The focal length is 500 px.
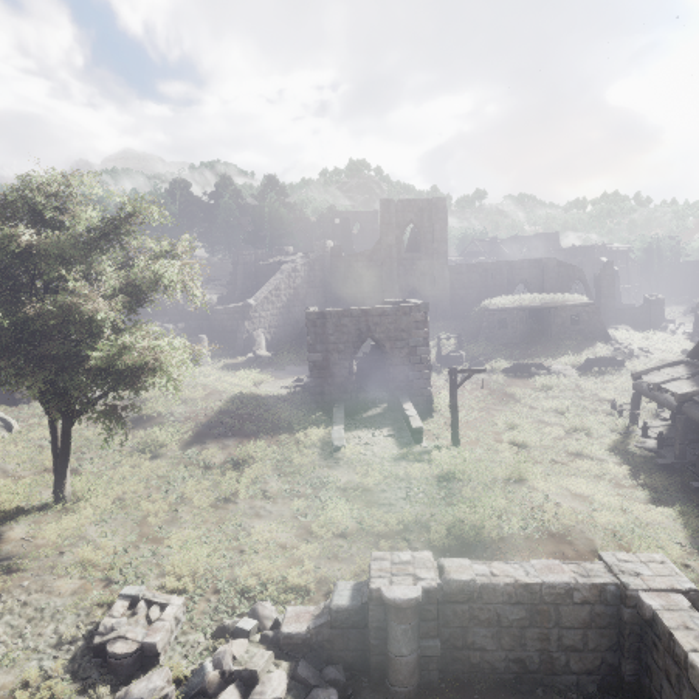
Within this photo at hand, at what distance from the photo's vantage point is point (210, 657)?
10.1 metres

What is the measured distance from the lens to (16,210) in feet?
43.8

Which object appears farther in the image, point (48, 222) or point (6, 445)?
point (6, 445)

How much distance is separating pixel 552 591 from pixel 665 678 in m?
2.02

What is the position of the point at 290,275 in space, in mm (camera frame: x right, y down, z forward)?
(-4689, -6141, 40387)

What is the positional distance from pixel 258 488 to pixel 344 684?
8.19m

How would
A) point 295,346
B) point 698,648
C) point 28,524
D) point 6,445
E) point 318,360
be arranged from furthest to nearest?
point 295,346 → point 318,360 → point 6,445 → point 28,524 → point 698,648

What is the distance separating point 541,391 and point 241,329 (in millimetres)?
21214

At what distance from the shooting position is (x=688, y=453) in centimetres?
1974

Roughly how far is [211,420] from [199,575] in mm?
9563

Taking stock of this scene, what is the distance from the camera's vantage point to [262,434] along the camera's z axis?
20369mm

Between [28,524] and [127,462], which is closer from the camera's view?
[28,524]

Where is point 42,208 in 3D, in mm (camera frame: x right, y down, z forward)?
(-8182, -3813, 13521)

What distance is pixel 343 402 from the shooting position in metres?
24.6

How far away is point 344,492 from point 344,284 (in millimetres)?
30054

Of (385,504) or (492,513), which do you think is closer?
(492,513)

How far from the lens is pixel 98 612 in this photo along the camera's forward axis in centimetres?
1130

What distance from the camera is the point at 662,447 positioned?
20.5 meters

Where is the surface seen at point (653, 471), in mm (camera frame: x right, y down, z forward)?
(11882, 4738, 19045)

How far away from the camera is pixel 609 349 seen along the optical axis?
112 feet

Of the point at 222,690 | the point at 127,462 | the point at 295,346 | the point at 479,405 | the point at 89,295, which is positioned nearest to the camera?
the point at 222,690

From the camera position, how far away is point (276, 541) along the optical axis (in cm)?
1429

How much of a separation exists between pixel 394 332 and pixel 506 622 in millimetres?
15950
